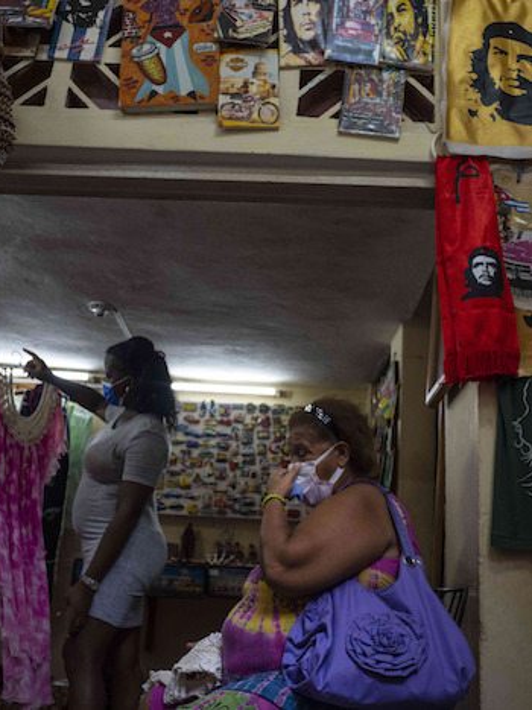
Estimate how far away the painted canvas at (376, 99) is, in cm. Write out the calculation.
Endpoints: (376, 68), (369, 136)
Actual size ≈ 27.3 cm
Size in the image = √((376 - 369)² + (136 - 68)²) = 68 px
Focal length ≈ 710 px
Depth = focal length · actual size / size in the image = 710 · 27.3 / 68 = 285.0 cm
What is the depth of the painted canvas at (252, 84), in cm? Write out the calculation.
Endpoints: (248, 49), (248, 129)
Actual size ≈ 31.8 cm
Size in the image = 129 - 49 = 80 px
Depth = focal length · actual size / size in the image = 710 · 31.8 / 80 = 282.2 cm
